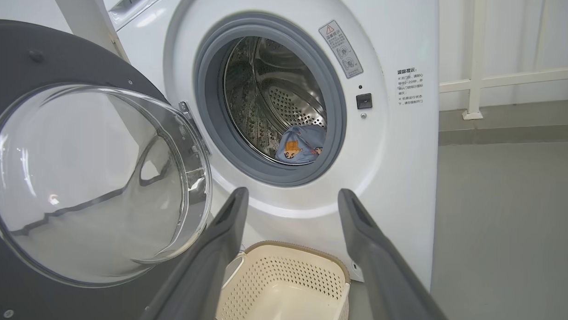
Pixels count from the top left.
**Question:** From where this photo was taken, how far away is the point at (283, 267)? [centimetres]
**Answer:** 55.9 centimetres, roughly.

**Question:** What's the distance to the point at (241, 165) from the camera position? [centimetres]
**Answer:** Its depth is about 52.6 centimetres.

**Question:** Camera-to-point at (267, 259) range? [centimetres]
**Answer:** Maybe 56.5 centimetres.

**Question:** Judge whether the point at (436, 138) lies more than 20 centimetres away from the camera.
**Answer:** Yes

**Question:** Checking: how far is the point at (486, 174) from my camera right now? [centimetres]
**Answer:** I'd estimate 72.3 centimetres.

